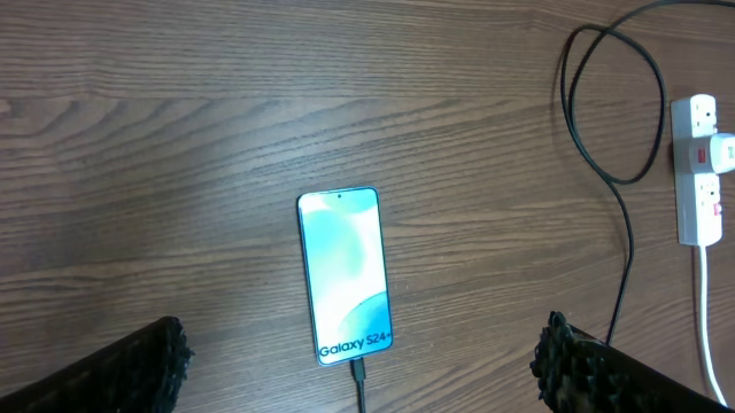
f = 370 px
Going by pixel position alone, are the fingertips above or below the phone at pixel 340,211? below
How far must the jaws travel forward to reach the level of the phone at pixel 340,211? approximately 0.23 m
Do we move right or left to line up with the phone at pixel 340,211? left
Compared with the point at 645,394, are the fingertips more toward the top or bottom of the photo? top
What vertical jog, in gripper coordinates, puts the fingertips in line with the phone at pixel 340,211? down: 0.08 m
